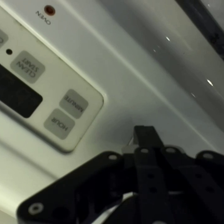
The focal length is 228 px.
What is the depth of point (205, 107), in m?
0.341
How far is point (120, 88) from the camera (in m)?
0.183
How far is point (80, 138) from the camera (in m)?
0.165
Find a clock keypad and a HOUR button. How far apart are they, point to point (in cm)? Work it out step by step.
Clock keypad: at (73, 103), depth ≈ 16.5 cm
HOUR button: at (59, 123), depth ≈ 15.9 cm
Gap across the image ≈ 1.7 cm
Depth gap = 16.5 - 15.9 = 0.6 cm
Straight-line distance = √(gap across the image² + depth gap²) = √(1.7² + 0.6²) = 1.8 cm
